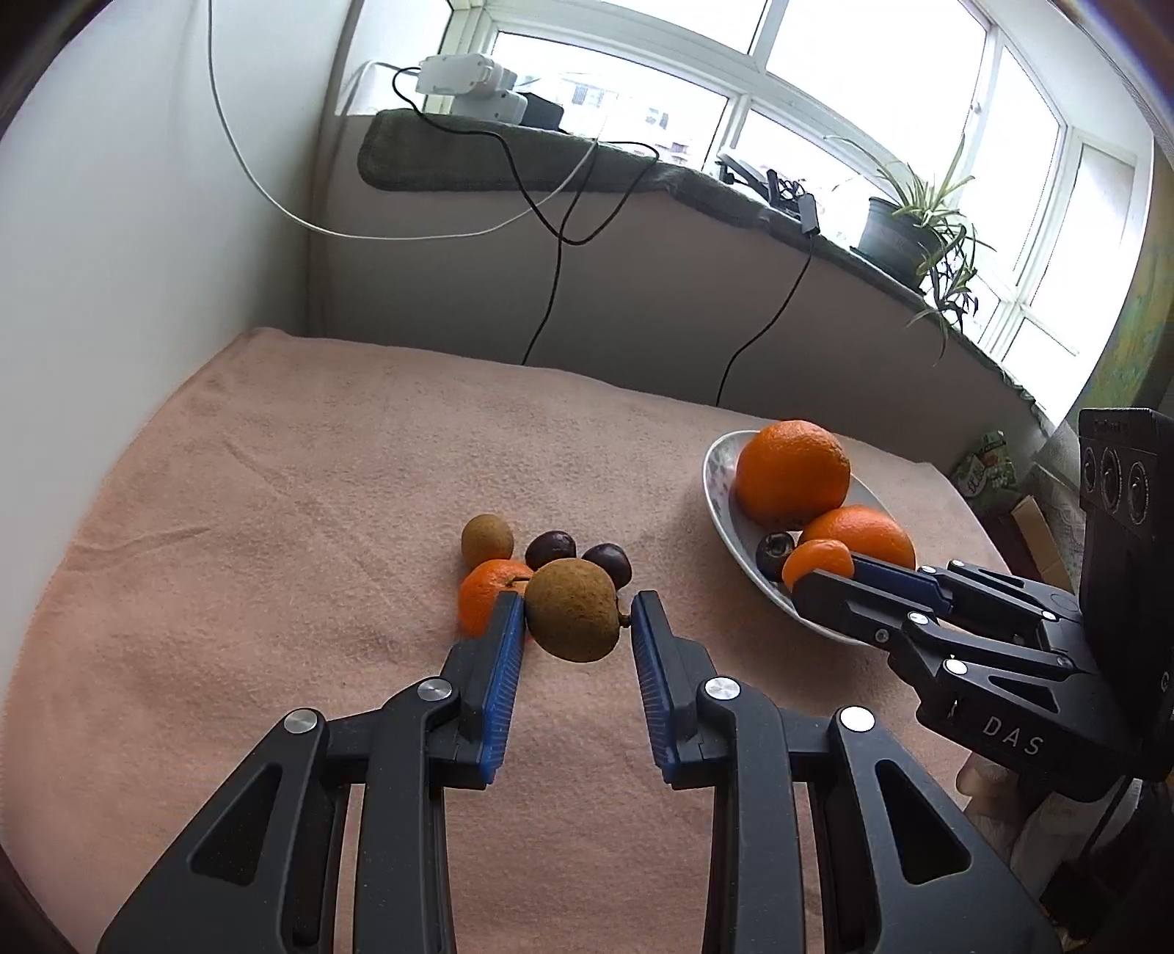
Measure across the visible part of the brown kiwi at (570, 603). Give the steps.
Actual size ≈ 2.9 cm
Endpoints: (566, 558), (577, 661)
Apparent size = √((577 - 566)² + (661 - 558)²) = 104 px
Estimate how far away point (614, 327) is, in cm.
46.9
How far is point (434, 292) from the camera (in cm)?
42.6
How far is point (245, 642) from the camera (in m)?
0.137
